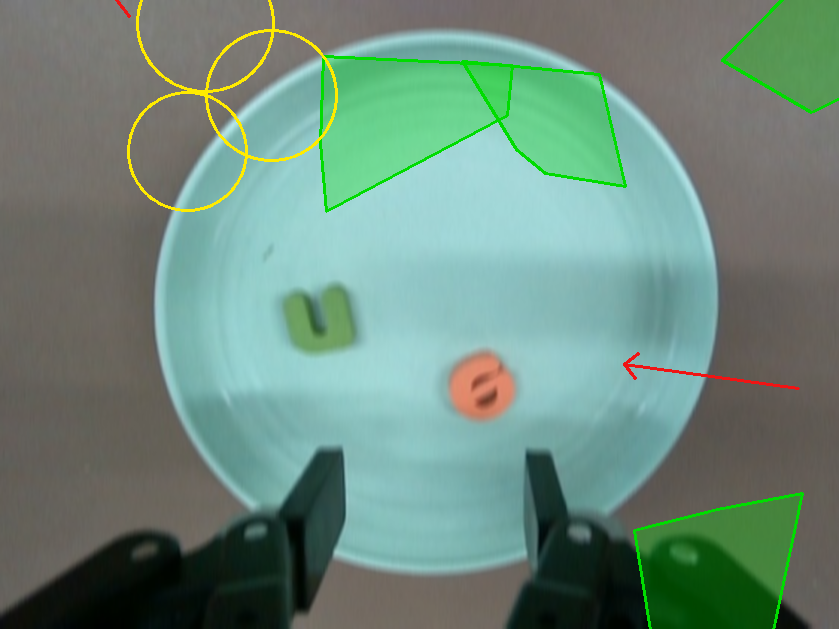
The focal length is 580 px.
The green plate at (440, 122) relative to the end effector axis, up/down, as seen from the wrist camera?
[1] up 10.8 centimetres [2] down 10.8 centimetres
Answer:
1
